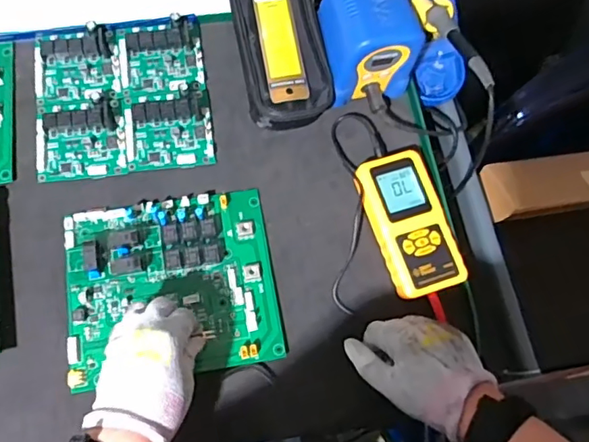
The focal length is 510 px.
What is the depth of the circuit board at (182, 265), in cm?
49.5
